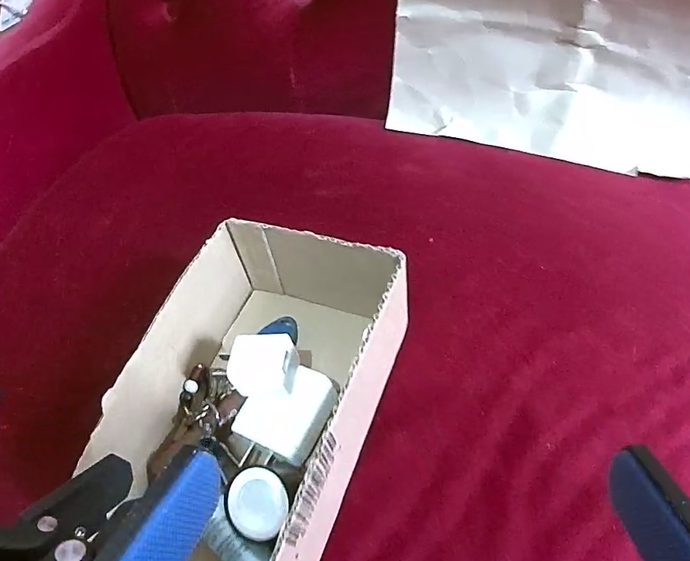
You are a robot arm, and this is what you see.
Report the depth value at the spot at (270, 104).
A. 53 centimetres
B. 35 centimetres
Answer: A
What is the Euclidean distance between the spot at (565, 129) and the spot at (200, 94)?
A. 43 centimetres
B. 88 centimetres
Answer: A
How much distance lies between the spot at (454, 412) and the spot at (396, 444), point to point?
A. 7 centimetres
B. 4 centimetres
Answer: B
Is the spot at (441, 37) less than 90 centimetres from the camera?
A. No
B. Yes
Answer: B
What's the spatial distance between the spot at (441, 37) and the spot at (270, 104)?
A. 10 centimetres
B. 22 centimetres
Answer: B
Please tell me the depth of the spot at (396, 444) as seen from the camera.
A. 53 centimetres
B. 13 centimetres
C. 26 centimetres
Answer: C
